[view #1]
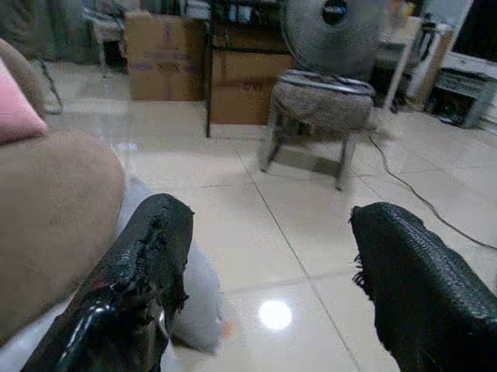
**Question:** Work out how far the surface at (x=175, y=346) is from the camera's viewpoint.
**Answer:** 75.0 cm

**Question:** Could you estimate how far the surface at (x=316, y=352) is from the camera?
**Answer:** 78.3 cm

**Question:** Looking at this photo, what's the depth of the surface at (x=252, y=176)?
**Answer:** 144.4 cm

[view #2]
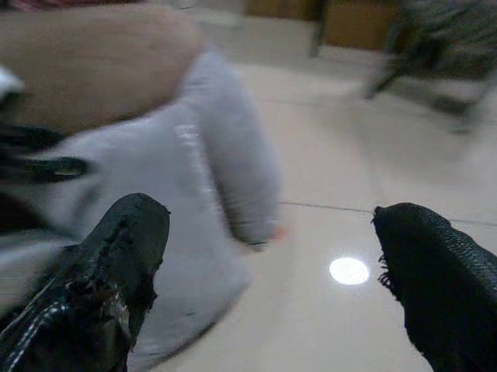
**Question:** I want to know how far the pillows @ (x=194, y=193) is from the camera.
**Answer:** 49.1 cm

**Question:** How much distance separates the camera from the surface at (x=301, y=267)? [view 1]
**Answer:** 100.6 cm

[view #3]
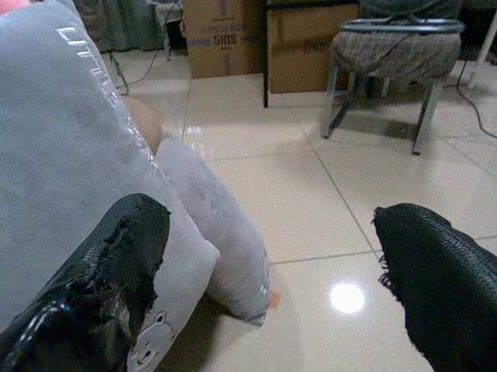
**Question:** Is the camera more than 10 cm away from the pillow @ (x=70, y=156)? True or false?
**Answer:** true

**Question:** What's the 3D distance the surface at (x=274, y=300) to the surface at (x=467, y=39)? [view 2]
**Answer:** 98.1 cm

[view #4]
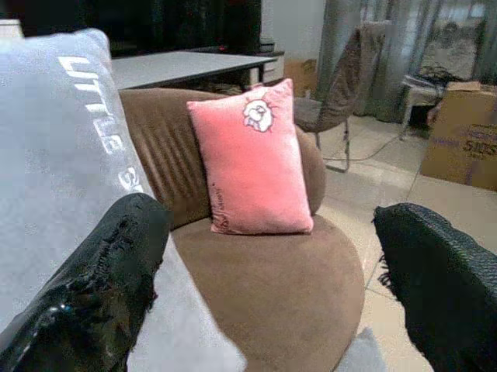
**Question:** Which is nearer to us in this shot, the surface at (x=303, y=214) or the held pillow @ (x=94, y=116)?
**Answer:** the held pillow @ (x=94, y=116)

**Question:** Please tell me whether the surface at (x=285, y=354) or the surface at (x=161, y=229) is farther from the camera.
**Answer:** the surface at (x=285, y=354)

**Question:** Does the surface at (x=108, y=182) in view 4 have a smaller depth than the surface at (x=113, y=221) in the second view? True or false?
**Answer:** false

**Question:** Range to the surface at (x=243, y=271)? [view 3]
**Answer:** 60.6 cm

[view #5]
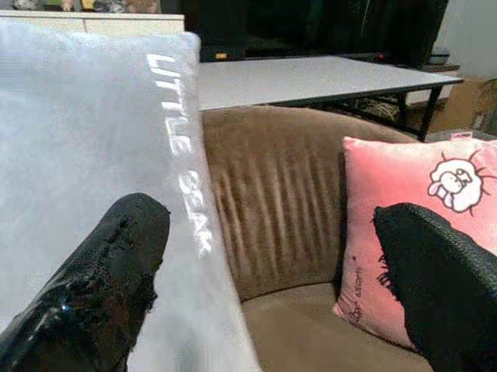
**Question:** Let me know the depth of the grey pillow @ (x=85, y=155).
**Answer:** 23.7 cm

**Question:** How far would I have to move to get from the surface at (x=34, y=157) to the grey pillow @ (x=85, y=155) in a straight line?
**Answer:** 3.2 cm

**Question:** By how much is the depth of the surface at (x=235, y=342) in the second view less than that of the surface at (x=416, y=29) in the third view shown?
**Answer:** 46.4 cm

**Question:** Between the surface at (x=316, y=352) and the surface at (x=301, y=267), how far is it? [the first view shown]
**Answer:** 27.0 cm

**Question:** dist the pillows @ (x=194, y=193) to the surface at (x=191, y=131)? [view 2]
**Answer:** 9.8 cm

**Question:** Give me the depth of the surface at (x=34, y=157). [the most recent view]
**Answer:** 22.2 cm

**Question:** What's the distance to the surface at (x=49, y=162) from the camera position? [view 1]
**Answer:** 64.1 cm

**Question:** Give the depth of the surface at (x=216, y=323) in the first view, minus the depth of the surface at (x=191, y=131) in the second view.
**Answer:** 23.4 cm

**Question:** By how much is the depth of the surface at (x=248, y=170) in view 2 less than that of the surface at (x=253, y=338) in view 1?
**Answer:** 17.6 cm

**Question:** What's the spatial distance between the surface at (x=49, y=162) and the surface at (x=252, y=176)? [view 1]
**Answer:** 90.7 cm

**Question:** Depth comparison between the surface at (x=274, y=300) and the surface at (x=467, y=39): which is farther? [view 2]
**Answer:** the surface at (x=467, y=39)

